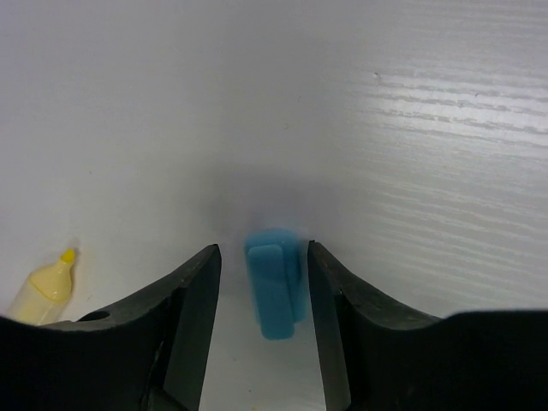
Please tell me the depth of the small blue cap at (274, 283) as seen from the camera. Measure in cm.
14.5
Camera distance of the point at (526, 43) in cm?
12.4
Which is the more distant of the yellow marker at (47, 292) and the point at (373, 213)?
yellow marker at (47, 292)
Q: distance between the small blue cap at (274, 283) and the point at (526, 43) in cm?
13.4
